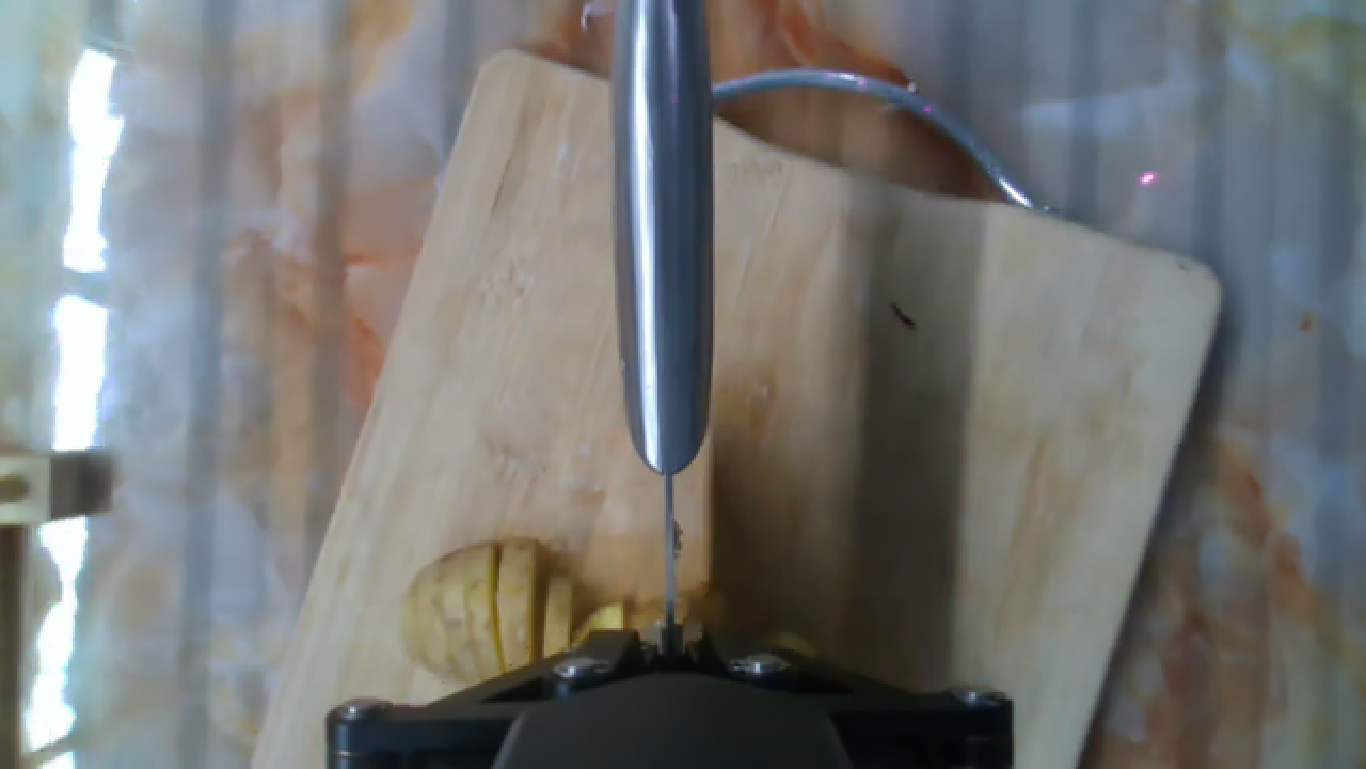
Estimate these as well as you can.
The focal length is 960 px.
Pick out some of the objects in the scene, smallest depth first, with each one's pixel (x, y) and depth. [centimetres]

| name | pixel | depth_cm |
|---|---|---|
| sliced potato | [462, 656] | 27.5 |
| sliced potato | [517, 575] | 27.8 |
| sliced potato | [423, 635] | 27.9 |
| sliced potato | [479, 562] | 28.1 |
| sliced potato | [558, 588] | 28.3 |
| wooden cutting board | [946, 434] | 28.8 |

